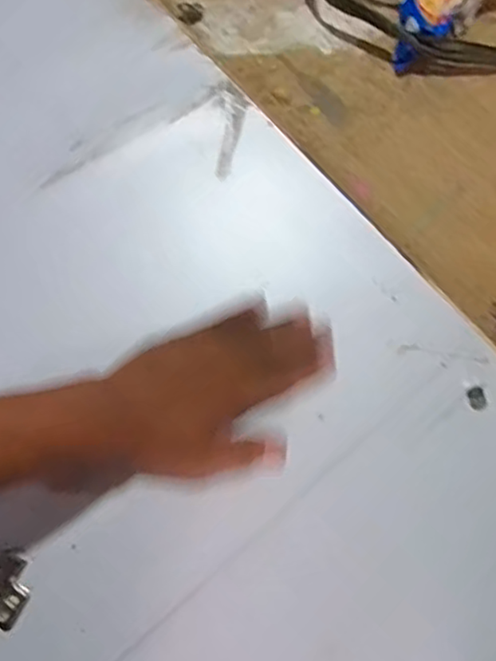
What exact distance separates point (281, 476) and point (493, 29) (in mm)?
483

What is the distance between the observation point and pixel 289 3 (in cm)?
63.9

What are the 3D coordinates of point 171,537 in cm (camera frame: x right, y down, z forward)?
(-6.0, 16.2, 50.3)

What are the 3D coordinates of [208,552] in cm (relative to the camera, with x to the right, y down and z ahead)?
(-3.1, 17.2, 49.7)

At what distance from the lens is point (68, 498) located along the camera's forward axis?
51.0 centimetres

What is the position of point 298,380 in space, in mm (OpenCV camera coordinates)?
(41, 41, 528)

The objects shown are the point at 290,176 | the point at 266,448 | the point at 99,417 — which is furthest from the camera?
the point at 290,176

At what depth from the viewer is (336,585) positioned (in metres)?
0.51

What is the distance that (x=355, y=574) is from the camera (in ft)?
1.70

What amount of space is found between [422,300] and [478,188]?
13.5 cm

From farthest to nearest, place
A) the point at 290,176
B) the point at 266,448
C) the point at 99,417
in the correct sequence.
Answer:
the point at 290,176, the point at 266,448, the point at 99,417

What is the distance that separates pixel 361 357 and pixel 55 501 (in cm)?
27.6

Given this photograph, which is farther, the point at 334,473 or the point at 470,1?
the point at 470,1

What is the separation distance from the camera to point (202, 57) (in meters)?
0.60

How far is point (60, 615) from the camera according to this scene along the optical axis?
0.50m

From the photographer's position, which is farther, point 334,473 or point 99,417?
point 334,473

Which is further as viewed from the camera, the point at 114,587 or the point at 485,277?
the point at 485,277

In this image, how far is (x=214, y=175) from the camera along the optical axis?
0.57 meters

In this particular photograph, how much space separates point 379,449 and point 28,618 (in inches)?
12.08

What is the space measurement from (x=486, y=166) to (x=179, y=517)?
1.379ft

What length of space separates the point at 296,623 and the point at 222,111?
444mm

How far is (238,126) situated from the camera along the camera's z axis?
58.3cm

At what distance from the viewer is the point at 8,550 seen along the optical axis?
0.50 m
